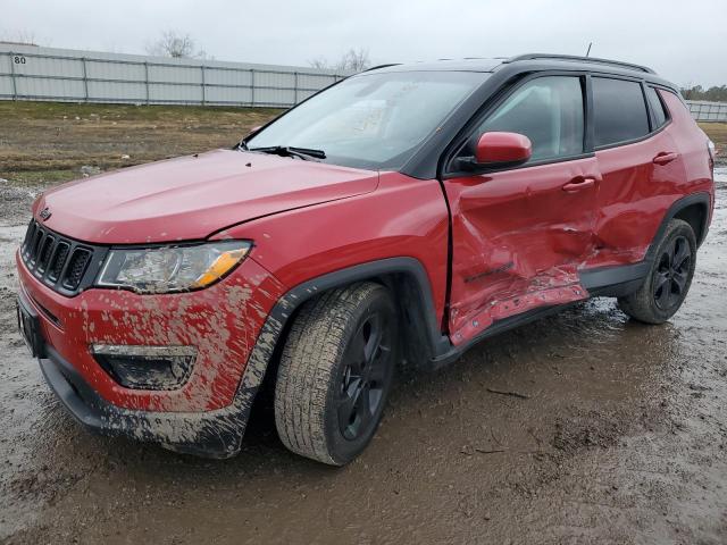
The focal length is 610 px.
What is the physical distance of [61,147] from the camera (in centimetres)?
1380

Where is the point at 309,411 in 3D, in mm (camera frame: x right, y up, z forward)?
(-198, -511, 2236)

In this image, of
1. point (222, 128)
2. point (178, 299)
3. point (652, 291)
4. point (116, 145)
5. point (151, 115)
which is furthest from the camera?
point (151, 115)

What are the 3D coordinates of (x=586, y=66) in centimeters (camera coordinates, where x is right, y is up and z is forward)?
(134, 124, 365)

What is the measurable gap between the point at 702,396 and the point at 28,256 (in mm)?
3404

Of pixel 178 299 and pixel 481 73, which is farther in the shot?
pixel 481 73

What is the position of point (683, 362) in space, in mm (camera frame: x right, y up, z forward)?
(1968, -556, 3752)

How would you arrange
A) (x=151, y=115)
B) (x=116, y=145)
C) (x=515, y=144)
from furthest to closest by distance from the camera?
(x=151, y=115) > (x=116, y=145) > (x=515, y=144)

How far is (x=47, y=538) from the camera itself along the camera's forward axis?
6.76 ft

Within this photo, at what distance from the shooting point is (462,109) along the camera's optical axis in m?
2.82

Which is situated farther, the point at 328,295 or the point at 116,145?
the point at 116,145

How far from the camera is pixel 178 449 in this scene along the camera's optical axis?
214cm

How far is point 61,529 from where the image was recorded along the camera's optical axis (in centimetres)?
210

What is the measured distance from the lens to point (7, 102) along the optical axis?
25594mm

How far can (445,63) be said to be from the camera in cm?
347

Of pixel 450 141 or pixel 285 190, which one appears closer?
pixel 285 190

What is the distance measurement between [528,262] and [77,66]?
98.4 ft

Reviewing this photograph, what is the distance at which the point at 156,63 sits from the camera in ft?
96.7

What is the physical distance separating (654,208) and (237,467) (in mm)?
2971

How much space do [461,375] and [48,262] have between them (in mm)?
2161

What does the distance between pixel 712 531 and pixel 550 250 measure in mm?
1481

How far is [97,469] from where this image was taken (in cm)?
242

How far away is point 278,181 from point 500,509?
153 centimetres
